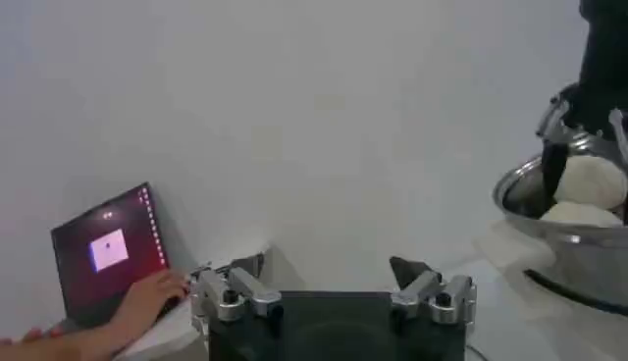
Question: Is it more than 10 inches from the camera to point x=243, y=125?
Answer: Yes

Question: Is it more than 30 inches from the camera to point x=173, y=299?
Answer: No

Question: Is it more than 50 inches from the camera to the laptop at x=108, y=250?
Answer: No

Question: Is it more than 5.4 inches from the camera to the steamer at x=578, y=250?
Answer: Yes

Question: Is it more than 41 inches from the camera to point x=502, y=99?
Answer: No

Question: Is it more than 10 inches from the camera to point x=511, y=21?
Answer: Yes

